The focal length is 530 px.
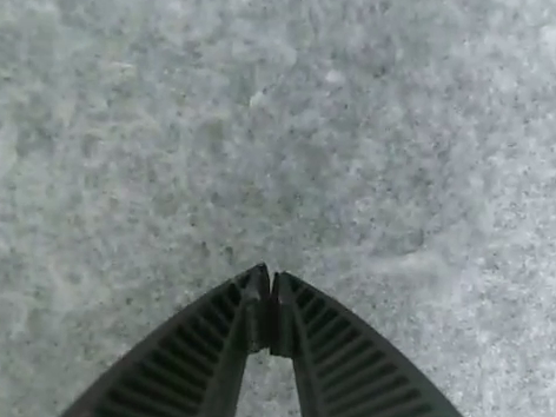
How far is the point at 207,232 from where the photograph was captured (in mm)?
131

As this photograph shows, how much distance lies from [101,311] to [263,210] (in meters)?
0.045

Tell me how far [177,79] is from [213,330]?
60 mm

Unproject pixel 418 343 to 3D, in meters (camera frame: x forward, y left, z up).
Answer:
(0.142, -0.037, -0.036)

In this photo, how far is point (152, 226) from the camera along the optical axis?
12.9 centimetres

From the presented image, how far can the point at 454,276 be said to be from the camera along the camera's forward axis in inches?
5.61

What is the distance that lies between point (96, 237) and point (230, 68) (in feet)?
0.168

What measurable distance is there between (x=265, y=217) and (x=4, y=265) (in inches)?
2.39

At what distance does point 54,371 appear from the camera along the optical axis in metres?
0.127

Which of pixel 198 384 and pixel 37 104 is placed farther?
pixel 37 104

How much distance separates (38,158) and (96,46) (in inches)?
1.14

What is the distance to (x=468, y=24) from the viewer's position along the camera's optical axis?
0.455 feet

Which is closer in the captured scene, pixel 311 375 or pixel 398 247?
pixel 311 375

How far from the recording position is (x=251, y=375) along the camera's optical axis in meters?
0.135

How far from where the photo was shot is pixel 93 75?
125 mm

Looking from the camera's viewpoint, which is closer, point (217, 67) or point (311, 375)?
point (311, 375)

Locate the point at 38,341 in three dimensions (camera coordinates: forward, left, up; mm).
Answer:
(127, 55, -30)

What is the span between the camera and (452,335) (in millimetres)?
143

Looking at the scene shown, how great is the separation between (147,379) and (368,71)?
0.293 feet

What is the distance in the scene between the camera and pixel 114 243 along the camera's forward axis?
5.04 inches

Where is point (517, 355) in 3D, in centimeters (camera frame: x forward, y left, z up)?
(14.7, -6.6, -4.0)
